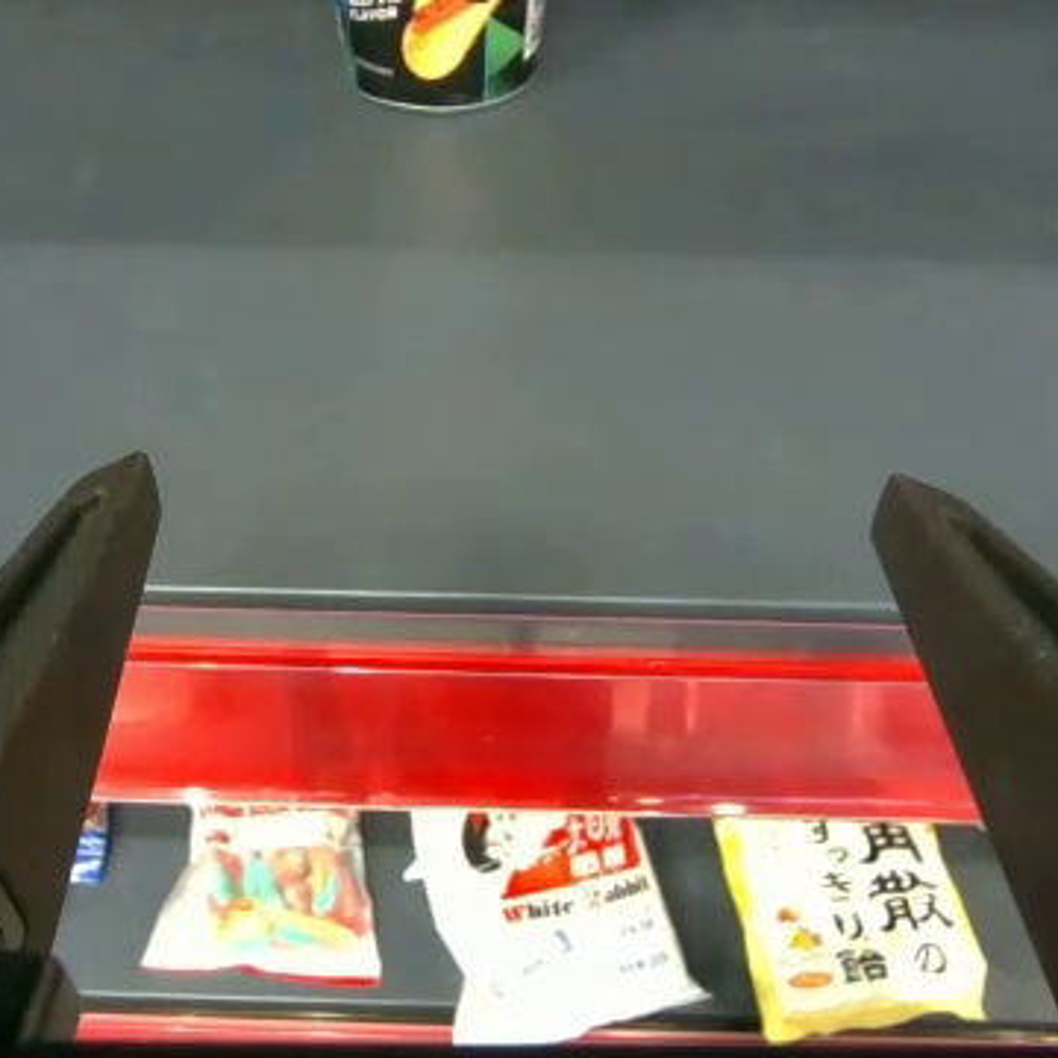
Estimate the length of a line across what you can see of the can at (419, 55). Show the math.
Physical size ≈ 5.3 cm
Opposite edges: (348, 55), (536, 55)
Size in pixels = 536 - 348 = 188 px
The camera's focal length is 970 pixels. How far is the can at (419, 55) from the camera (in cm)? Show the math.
Depth = focal length * physical size / size in pixels = 970 * 5.3 / 188 = 27.3 cm
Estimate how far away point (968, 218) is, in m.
0.240
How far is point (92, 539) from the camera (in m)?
0.111
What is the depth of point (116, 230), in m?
0.243
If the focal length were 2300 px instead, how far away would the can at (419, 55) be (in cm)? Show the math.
Depth = focal length * physical size / size in pixels = 2300 * 5.3 / 188 = 64.8 cm
